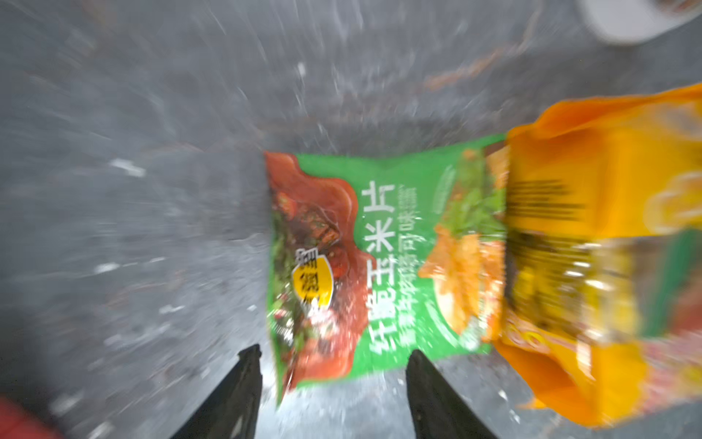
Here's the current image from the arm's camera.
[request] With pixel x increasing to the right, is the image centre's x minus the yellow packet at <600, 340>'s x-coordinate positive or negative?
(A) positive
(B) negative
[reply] (B)
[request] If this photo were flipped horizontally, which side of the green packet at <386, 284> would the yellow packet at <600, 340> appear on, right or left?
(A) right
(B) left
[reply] (B)
